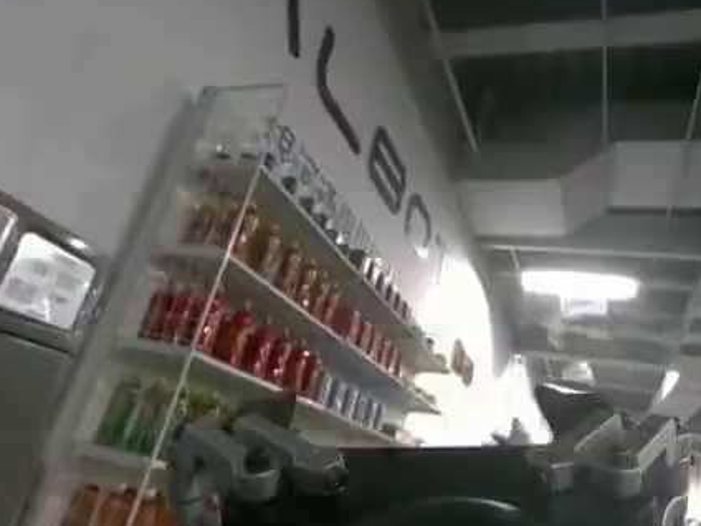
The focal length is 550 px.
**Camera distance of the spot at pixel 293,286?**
The camera's distance to the spot at pixel 293,286 comes out to 2.21 m.

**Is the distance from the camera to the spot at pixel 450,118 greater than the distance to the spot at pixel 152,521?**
yep

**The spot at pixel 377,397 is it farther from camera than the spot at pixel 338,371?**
yep

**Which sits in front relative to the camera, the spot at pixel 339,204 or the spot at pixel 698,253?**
The nearer to the camera, of the spot at pixel 339,204 and the spot at pixel 698,253, is the spot at pixel 339,204.

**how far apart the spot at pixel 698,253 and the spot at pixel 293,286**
In the real scene, the spot at pixel 698,253 and the spot at pixel 293,286 are separated by 4.62 m, point to point.

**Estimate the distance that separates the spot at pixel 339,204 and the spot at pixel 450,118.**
The distance of the spot at pixel 339,204 from the spot at pixel 450,118 is about 2.20 m.

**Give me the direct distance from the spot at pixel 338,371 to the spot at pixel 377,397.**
Going straight from the spot at pixel 338,371 to the spot at pixel 377,397 covers 0.71 m.

